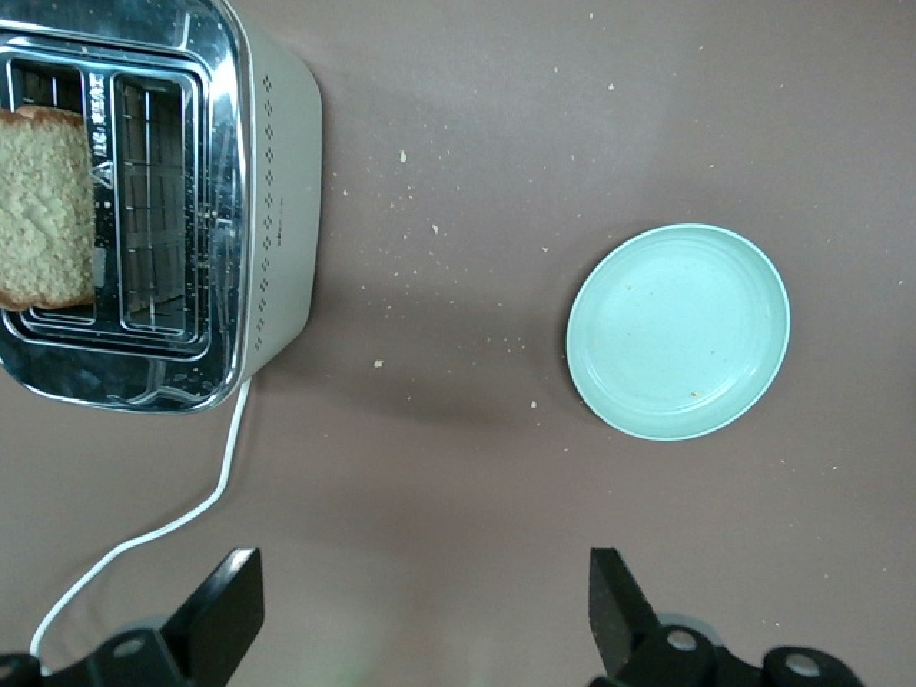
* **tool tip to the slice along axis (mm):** 140
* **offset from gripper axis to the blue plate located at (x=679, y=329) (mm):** right by 207, up by 50
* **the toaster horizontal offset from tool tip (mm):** left by 126
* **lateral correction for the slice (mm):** left by 211
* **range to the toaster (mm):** 288
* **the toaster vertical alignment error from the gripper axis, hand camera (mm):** up by 174
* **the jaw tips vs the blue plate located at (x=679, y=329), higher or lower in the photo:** lower
